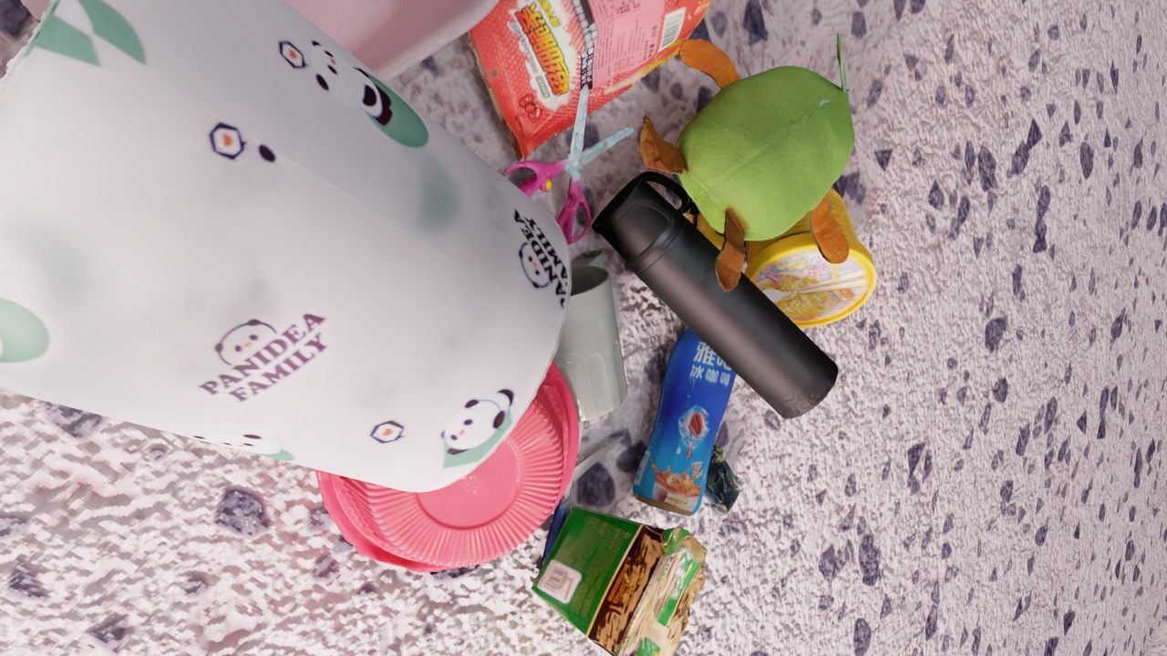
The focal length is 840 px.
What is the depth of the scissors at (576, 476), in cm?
70.8
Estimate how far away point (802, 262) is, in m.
0.737
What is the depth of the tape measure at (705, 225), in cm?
79.5
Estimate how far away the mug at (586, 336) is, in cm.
67.7
